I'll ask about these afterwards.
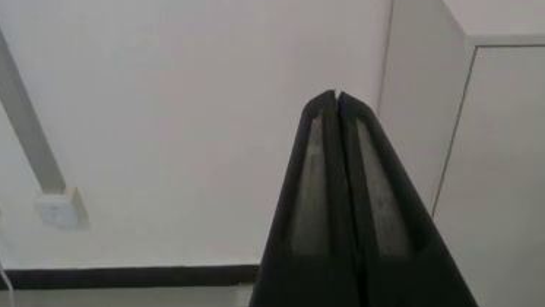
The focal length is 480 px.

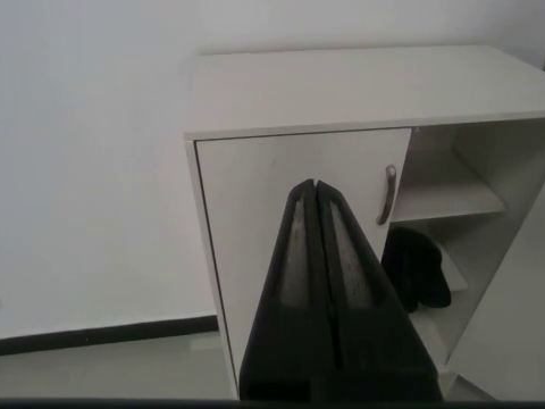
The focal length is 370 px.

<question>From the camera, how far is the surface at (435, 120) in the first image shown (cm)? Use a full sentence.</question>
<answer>The estimated depth of the surface at (435, 120) in the first image shown from the camera is 44.1 cm.</answer>
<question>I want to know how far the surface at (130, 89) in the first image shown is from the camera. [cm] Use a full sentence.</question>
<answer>The camera sees the surface at (130, 89) in the first image shown at a depth of 70.6 cm.</answer>
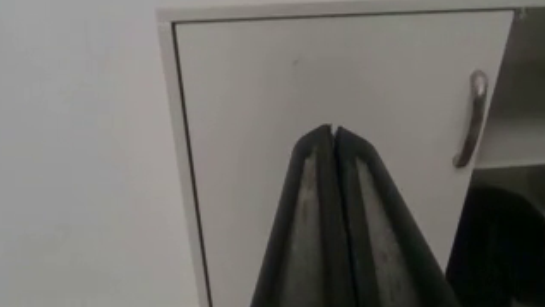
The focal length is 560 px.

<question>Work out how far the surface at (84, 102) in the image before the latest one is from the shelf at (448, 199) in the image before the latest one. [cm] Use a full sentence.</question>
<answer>A string stretched from the surface at (84, 102) in the image before the latest one to the shelf at (448, 199) in the image before the latest one would measure 60.9 cm.</answer>
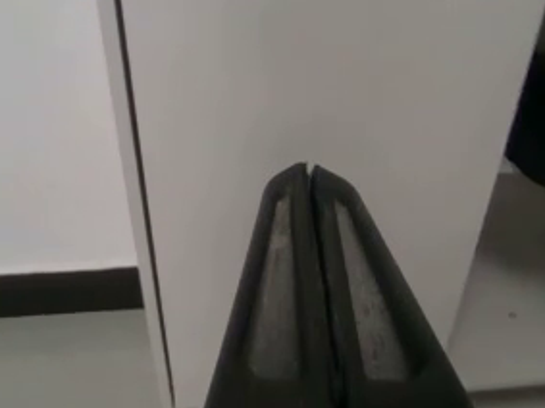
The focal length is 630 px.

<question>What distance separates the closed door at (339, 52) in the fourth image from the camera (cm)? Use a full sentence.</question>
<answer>The closed door at (339, 52) in the fourth image sits 34.7 cm from the camera.</answer>
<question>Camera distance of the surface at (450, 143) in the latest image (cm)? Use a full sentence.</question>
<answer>The distance from the camera to the surface at (450, 143) in the latest image is 39.8 cm.</answer>
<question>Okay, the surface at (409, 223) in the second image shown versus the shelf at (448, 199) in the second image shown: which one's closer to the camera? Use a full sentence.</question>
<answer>Comparing the surface at (409, 223) in the second image shown with the shelf at (448, 199) in the second image shown, the nearer to the camera is the shelf at (448, 199) in the second image shown.</answer>
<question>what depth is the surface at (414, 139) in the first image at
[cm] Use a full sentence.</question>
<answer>The photo places the surface at (414, 139) in the first image at a depth of 51.8 cm.</answer>
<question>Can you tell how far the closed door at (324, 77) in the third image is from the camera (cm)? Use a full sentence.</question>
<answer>The closed door at (324, 77) in the third image appears at a camera distance of 39.0 cm.</answer>
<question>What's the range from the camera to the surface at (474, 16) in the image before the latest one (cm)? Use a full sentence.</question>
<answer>The z-distance from the camera to the surface at (474, 16) in the image before the latest one is 37.7 cm.</answer>
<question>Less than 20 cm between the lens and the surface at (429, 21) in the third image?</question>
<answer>No.</answer>
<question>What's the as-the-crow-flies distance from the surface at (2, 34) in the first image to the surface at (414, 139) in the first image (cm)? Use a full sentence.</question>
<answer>A string stretched from the surface at (2, 34) in the first image to the surface at (414, 139) in the first image would measure 55.4 cm.</answer>
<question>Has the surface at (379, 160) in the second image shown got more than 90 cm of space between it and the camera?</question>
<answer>No.</answer>
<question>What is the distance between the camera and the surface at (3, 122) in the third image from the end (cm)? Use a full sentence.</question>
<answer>The range from the camera to the surface at (3, 122) in the third image from the end is 60.7 cm.</answer>
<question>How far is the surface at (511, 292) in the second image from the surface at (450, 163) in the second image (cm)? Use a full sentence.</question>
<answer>The direct distance between the surface at (511, 292) in the second image and the surface at (450, 163) in the second image works out to 25.0 cm.</answer>
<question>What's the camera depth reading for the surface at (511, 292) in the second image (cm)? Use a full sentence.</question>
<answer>Looking through the camera, the surface at (511, 292) in the second image is about 60.2 cm away.</answer>
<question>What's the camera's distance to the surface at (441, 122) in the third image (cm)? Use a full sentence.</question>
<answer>From where the picture was taken, the surface at (441, 122) in the third image is about 42.8 cm away.</answer>
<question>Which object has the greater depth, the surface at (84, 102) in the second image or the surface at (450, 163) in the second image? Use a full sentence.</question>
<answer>Between the surface at (450, 163) in the second image and the surface at (84, 102) in the second image, the one that lies farther from the camera is the surface at (450, 163) in the second image.</answer>
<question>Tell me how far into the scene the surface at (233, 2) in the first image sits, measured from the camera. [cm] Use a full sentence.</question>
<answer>The surface at (233, 2) in the first image lies at roughly 61.4 cm from the camera.</answer>
